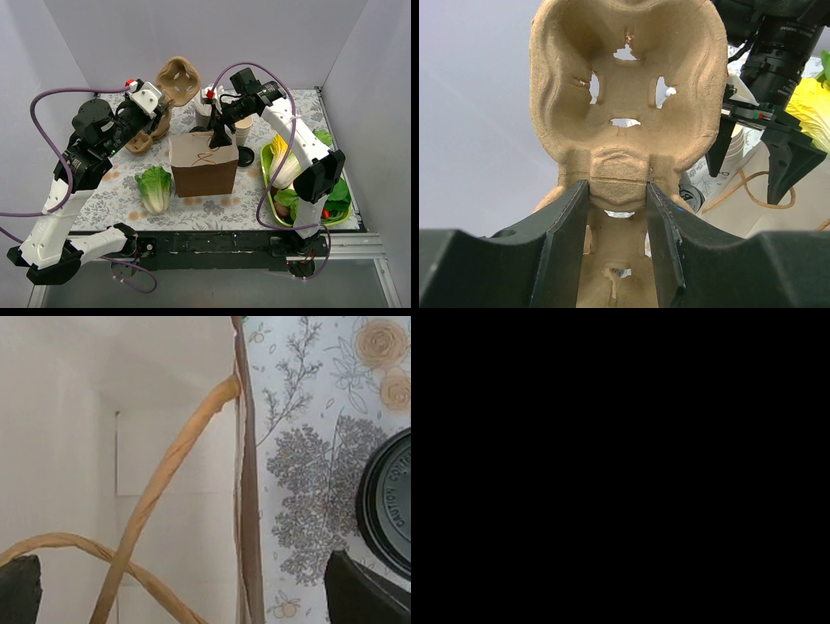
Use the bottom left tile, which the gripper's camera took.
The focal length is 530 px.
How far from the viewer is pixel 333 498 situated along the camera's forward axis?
15.65 inches

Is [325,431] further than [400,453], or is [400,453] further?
[325,431]

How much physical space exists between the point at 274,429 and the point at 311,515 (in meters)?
0.072

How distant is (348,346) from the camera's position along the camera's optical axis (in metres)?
0.416

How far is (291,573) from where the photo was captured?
1.286 feet

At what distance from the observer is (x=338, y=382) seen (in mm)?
412

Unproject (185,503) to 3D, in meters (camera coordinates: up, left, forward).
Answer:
(-0.026, 0.016, 0.411)

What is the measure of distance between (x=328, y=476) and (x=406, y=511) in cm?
12.7

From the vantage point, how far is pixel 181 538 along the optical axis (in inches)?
16.02

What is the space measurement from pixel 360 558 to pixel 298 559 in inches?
1.76

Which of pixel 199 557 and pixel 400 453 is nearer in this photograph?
pixel 400 453

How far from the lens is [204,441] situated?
0.416 meters

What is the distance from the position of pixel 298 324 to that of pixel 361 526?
199mm

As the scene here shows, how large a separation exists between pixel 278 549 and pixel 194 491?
0.078m

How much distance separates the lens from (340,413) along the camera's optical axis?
1.339 feet

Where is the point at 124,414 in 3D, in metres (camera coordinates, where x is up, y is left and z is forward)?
(0.044, 0.065, 0.429)

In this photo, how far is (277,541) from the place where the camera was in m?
0.397

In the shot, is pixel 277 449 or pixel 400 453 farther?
pixel 277 449

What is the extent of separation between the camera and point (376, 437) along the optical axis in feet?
1.318

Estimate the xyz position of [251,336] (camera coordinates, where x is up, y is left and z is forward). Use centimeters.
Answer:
(10.5, -3.6, 42.8)

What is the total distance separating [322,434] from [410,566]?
0.154 meters
